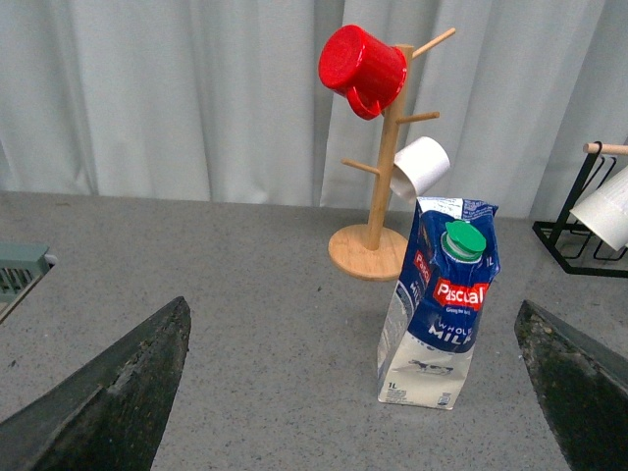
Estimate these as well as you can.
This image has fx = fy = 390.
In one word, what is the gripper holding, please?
Nothing
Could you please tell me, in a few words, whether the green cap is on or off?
It is on.
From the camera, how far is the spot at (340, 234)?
0.617 metres
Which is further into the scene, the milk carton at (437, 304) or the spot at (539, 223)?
The spot at (539, 223)
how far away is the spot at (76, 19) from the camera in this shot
0.544 metres
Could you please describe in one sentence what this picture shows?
A grey tabletop holds a carton and a wooden mug tree with a red mug and a white mug, with a black rack holding a white item at the right, a grey-green object at the left edge, and dark gripper fingers in the foreground.
